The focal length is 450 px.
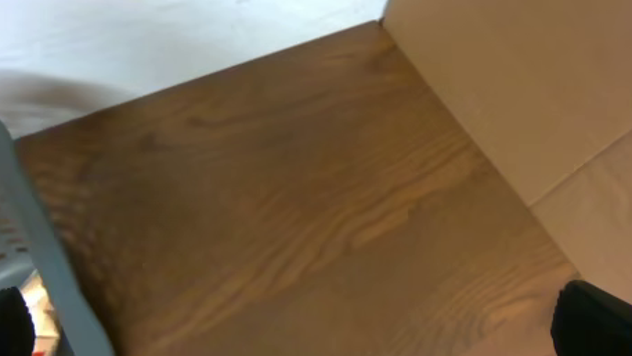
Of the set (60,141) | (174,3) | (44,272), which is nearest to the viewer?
(44,272)

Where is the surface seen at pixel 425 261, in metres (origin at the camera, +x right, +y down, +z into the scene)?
(0.151, 0.114, 0.625)

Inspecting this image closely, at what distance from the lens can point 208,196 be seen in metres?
0.625

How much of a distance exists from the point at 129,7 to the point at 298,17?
0.883ft

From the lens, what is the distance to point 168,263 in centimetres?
57.5

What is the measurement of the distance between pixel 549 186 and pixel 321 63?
404 millimetres

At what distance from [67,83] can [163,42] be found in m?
0.137

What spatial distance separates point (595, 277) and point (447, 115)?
0.319m

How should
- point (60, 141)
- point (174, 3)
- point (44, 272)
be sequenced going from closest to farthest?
1. point (44, 272)
2. point (174, 3)
3. point (60, 141)

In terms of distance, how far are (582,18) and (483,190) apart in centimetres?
28.7

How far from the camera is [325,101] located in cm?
72.7

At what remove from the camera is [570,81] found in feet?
1.737

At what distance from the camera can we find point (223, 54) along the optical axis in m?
0.697

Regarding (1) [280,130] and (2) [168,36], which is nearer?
(2) [168,36]

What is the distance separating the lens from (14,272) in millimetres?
509

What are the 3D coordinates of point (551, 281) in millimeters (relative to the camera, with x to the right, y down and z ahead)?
(331, 146, 637)

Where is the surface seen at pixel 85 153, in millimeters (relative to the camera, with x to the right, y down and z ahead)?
(-325, -35, 628)

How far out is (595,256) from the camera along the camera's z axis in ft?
2.010

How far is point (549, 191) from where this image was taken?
0.635m

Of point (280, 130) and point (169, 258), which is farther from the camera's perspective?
point (280, 130)

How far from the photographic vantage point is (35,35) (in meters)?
0.501

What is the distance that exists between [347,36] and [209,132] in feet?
1.035

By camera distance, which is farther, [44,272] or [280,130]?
[280,130]
